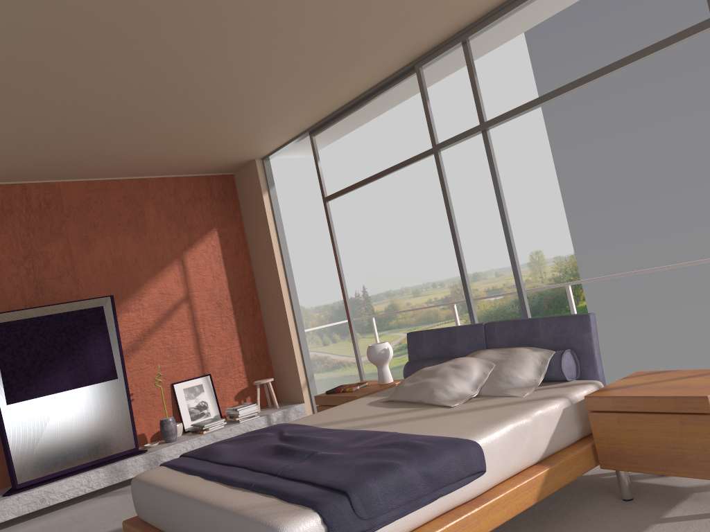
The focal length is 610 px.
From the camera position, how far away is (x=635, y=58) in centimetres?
371

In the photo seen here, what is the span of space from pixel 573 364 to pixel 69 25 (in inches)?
139

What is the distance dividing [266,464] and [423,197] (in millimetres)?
21577

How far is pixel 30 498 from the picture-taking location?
17.3ft

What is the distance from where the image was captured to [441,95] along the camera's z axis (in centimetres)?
2423

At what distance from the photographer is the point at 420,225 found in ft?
78.8

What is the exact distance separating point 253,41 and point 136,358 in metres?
3.84

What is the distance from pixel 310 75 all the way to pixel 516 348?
270 centimetres

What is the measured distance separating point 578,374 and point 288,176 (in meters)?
21.4

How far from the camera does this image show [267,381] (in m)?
7.04

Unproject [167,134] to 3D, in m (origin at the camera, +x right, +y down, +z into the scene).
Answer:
(-1.73, -1.22, 5.67)

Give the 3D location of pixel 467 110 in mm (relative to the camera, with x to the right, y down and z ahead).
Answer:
(4427, -6116, 24160)

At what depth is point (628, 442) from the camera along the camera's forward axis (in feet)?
10.1

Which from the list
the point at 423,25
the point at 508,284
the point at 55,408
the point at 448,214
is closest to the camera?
the point at 423,25

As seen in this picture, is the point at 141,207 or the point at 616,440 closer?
the point at 616,440

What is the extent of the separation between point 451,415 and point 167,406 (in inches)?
165

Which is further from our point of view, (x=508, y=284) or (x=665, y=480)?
(x=508, y=284)

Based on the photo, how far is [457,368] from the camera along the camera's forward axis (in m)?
3.94

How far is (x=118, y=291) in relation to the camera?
657 cm

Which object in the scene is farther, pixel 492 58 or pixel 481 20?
pixel 492 58

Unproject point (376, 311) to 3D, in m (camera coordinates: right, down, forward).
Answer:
(0.82, 1.77, 23.94)

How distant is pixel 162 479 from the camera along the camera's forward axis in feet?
11.0

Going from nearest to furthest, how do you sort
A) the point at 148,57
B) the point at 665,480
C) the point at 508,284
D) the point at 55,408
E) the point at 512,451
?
the point at 512,451 → the point at 665,480 → the point at 148,57 → the point at 55,408 → the point at 508,284
